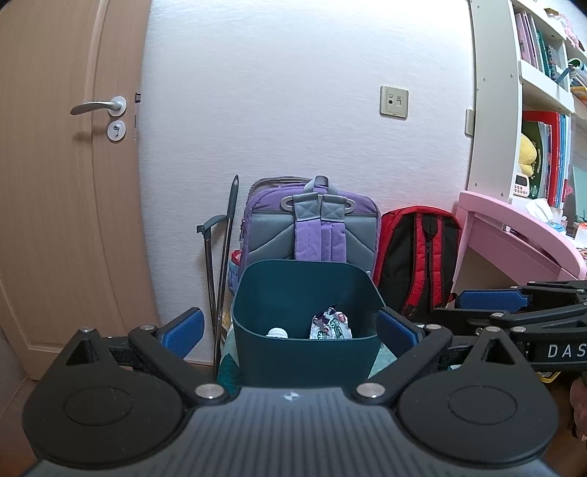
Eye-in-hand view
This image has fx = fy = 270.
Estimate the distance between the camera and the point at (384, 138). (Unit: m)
0.699m.
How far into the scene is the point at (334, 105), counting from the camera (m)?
0.665m.
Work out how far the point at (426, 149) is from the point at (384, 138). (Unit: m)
0.137m.
